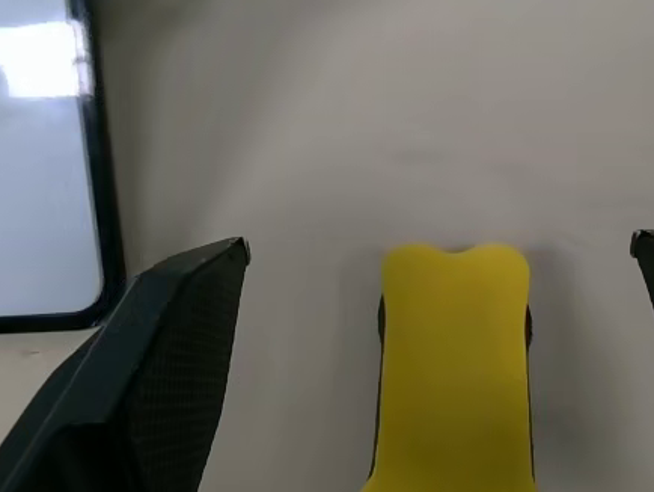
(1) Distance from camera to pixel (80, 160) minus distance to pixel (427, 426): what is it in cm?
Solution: about 2.6 cm
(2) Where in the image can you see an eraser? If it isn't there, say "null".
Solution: (454, 405)
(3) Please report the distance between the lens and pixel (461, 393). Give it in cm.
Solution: about 11.5 cm
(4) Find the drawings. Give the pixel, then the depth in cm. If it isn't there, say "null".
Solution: null
